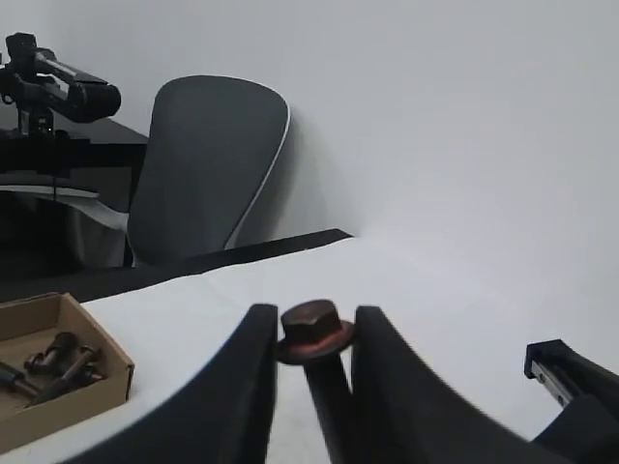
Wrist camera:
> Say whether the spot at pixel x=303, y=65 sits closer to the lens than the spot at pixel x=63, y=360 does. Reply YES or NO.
NO
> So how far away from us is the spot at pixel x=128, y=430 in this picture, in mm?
66
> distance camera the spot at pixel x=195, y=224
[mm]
1098
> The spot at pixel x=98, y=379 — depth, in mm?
435
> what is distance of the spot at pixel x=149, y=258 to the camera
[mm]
1239
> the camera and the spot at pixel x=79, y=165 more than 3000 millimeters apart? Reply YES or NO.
NO
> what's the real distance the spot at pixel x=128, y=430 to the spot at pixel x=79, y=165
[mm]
1383
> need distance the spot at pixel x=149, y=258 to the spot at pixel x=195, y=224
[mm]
227
